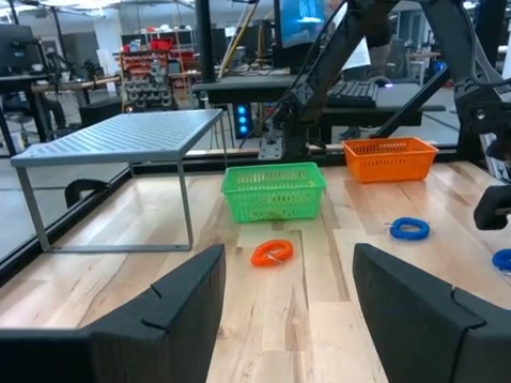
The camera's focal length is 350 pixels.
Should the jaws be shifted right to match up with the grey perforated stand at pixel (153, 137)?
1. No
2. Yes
1

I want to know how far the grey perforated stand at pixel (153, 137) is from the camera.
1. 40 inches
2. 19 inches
2

